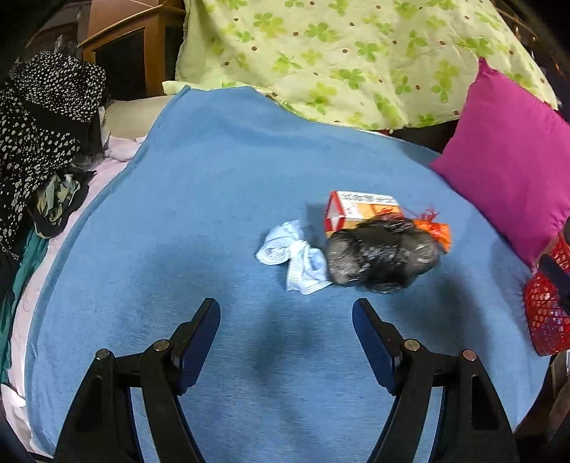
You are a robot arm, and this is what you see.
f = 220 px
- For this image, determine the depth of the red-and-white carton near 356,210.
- Roughly 213 millimetres.
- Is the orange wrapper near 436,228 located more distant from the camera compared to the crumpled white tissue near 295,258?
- Yes
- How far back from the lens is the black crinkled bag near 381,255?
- Roughly 180 millimetres from the viewpoint.
